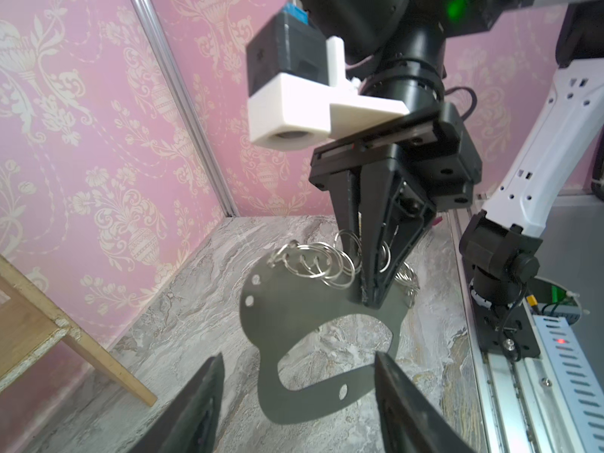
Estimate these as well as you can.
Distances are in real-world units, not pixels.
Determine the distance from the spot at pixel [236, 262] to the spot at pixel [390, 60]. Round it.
Approx. 62cm.
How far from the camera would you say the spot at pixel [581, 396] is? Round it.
Approx. 32cm.
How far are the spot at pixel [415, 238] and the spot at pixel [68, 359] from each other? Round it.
Approx. 71cm.
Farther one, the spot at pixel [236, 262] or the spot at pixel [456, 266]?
The spot at pixel [236, 262].
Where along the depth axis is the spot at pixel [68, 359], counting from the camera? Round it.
Approx. 53cm.
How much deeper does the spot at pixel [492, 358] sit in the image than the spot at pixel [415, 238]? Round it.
Approx. 20cm.
